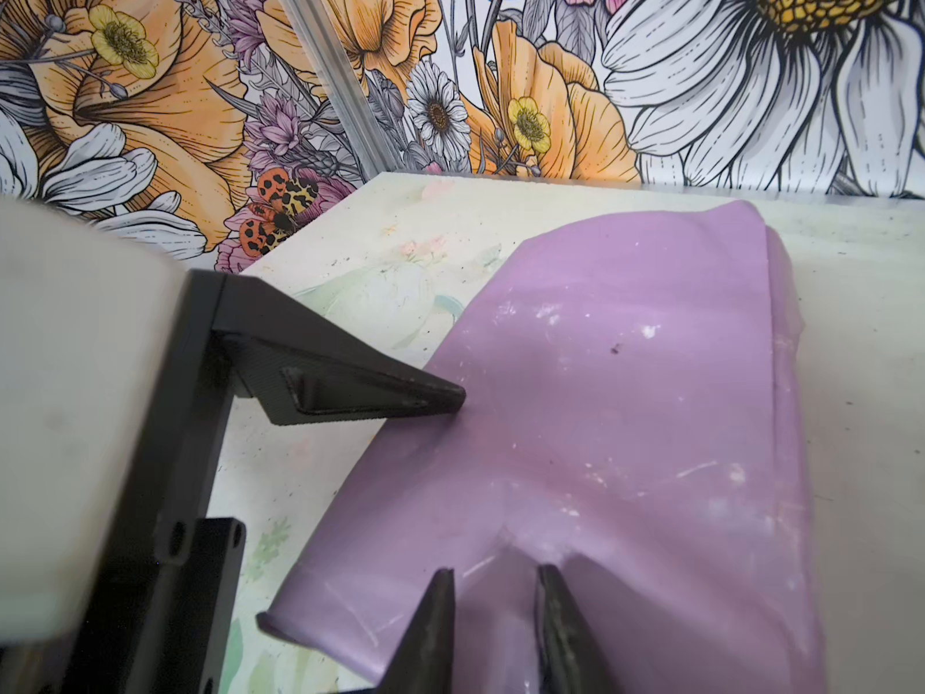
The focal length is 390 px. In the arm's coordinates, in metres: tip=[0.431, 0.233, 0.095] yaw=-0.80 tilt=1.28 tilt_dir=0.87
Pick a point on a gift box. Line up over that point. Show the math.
Gift box: pixel (671, 288)
Going straight down, the gripper lands at: (493, 593)
Error right in the picture ≈ 0.072 m
Error up in the picture ≈ 0.096 m
Picture right, in the arm's axes = (cos(yaw), sin(yaw)) = (cos(-0.80), sin(-0.80)) = (0.697, -0.717)
Picture up, in the arm's axes = (-sin(yaw), cos(yaw)) = (0.717, 0.697)
Move = error right × picture right + error up × picture up = 0.072 × (0.697, -0.717) + 0.096 × (0.717, 0.697) = (0.119, 0.015) m
Target = tip + move = (0.431, 0.233) + (0.119, 0.015) = (0.550, 0.248) m
Length of the move = √(0.119² + 0.015²) = 0.120 m
Already lined up (within 0.02 m)? 0.120 ≥ 0.02, so no
